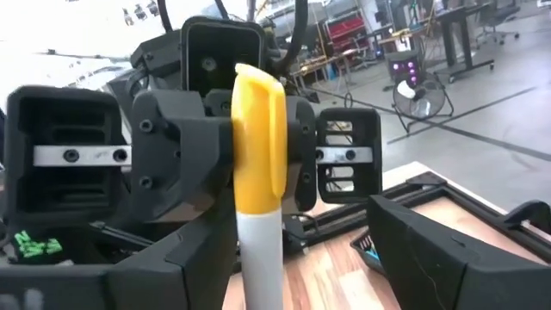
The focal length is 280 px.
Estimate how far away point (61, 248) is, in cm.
52.8
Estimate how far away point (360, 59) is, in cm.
488.8
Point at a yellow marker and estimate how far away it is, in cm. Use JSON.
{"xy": [259, 108], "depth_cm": 7.2}
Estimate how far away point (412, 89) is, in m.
3.096
